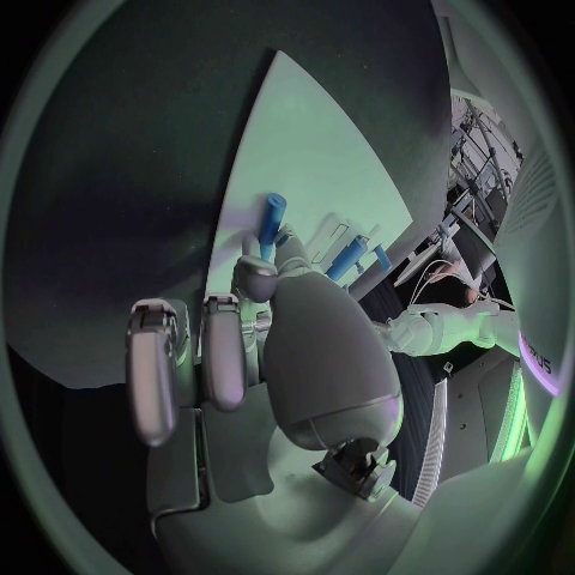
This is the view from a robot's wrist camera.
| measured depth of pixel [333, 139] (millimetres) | 96 |
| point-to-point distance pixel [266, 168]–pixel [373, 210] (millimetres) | 159 |
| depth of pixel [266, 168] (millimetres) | 94 |
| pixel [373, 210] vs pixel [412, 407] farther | pixel [412, 407] |
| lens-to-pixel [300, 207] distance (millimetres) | 134 |
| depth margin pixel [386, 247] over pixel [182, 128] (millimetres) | 258 |
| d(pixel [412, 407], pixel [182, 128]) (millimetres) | 2368 |
